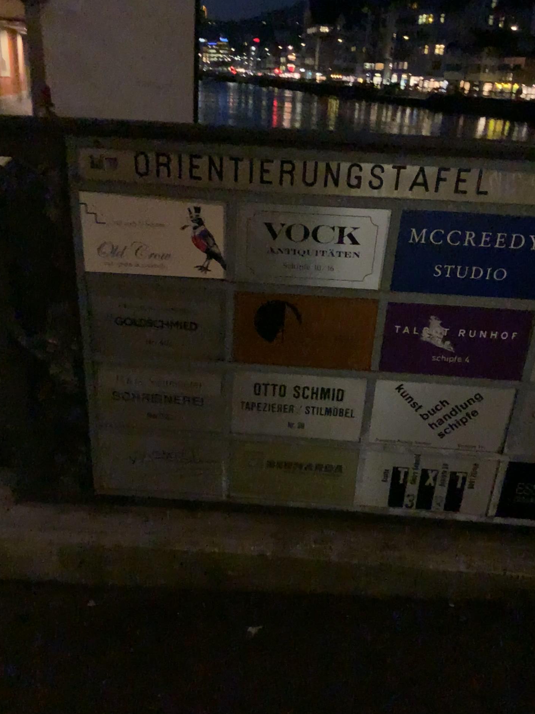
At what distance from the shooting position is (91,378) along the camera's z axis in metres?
1.51

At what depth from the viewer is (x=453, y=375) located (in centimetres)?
143

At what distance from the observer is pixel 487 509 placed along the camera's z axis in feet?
5.22

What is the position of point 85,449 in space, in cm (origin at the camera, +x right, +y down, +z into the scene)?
(-58, 29, 191)

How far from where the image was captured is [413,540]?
1.62 meters

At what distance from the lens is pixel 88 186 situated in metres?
1.30

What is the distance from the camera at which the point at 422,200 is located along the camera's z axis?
4.18 ft

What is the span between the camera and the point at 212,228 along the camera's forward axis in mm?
1327

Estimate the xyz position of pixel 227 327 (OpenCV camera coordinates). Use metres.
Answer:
(-0.10, -0.07, 1.42)

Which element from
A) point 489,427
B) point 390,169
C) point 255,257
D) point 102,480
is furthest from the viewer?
point 102,480

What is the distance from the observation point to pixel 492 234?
1290 millimetres

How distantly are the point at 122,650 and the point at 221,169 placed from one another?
1.15 metres

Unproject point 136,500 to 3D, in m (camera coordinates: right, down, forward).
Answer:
(-0.37, 0.40, 1.69)

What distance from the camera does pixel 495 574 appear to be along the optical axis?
1.55 m

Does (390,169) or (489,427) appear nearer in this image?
(390,169)

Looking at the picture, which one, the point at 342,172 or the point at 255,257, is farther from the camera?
the point at 255,257

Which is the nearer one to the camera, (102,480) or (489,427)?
(489,427)

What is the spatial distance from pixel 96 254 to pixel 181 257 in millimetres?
191

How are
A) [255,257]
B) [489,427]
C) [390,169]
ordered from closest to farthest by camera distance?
1. [390,169]
2. [255,257]
3. [489,427]

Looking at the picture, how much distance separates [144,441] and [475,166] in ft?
3.37

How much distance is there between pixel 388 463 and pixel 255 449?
0.35m

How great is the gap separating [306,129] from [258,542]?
3.36ft

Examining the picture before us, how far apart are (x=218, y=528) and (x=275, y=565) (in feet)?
0.59
